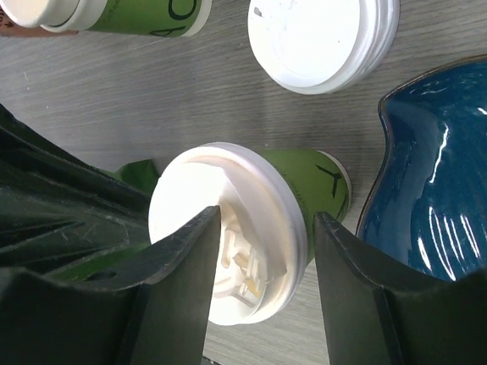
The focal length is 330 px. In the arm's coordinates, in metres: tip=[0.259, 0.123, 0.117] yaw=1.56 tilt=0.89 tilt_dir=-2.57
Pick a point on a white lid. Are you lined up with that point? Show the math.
White lid: at (34, 0)
Going straight down, the gripper lands at: (265, 218)
Gap right in the image ≈ -0.137 m
Gap up in the image ≈ 0.109 m
Image right, in the arm's axes = (cos(yaw), sin(yaw)) = (cos(1.56), sin(1.56)) = (0.011, 1.000)
Image up, in the arm's axes = (-sin(yaw), cos(yaw)) = (-1.000, 0.011)
Move = gap right · image right + gap up · image up = -0.137 · (0.011, 1.000) + 0.109 · (-1.000, 0.011) = (-0.111, -0.136) m
Goal = tip + move = (0.259, 0.123) + (-0.111, -0.136) = (0.148, -0.013) m
Length of the move = √((-0.111)² + (-0.136)²) = 0.176 m
Lined up (within 0.02 m)? 0.176 ≥ 0.02, so no
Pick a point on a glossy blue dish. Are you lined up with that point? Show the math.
Glossy blue dish: at (453, 206)
Going straight down, the gripper lands at: (265, 218)
Gap right in the image ≈ 0.067 m
Gap up in the image ≈ -0.004 m
Image right, in the arm's axes = (cos(yaw), sin(yaw)) = (cos(1.56), sin(1.56)) = (0.011, 1.000)
Image up, in the arm's axes = (-sin(yaw), cos(yaw)) = (-1.000, 0.011)
Move = gap right · image right + gap up · image up = 0.067 · (0.011, 1.000) + (-0.004) · (-1.000, 0.011) = (0.005, 0.067) m
Goal = tip + move = (0.259, 0.123) + (0.005, 0.067) = (0.264, 0.190) m
Length of the move = √(0.005² + 0.067²) = 0.067 m
Lined up (within 0.02 m)? 0.067 ≥ 0.02, so no
